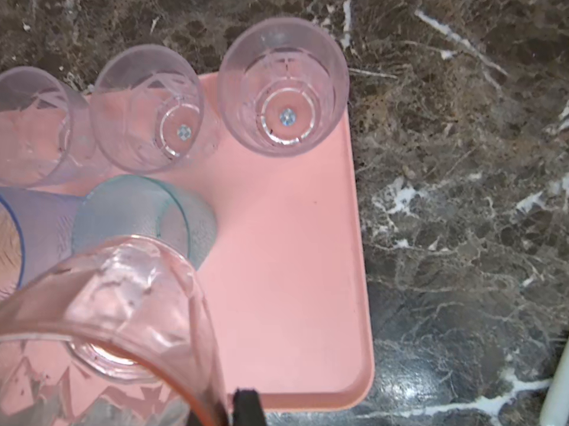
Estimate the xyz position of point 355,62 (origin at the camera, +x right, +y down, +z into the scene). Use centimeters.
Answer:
(5.7, -11.9, 33.9)

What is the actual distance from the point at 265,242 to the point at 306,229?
0.120 feet

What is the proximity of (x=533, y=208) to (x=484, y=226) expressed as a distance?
0.119 feet

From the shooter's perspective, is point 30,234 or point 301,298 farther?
point 301,298

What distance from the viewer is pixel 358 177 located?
342 mm

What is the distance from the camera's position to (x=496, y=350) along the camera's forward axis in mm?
341

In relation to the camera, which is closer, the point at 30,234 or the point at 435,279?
the point at 30,234

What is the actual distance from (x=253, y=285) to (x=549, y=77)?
276 millimetres

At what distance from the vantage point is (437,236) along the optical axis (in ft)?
1.116

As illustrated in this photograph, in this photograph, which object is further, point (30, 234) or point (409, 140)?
point (409, 140)

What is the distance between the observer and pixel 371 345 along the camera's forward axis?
33.3 cm

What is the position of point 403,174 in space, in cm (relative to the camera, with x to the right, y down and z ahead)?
(9.3, -3.1, 34.0)

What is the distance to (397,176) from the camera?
13.39 inches

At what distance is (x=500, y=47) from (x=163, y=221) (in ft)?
0.946

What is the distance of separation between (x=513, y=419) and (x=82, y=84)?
450mm

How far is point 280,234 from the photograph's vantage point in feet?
1.127

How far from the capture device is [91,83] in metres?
0.354

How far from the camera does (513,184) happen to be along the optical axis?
13.21 inches

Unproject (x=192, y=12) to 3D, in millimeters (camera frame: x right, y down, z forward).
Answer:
(-85, -172, 345)

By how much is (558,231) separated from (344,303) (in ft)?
0.545

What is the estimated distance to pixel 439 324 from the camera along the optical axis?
1.124ft
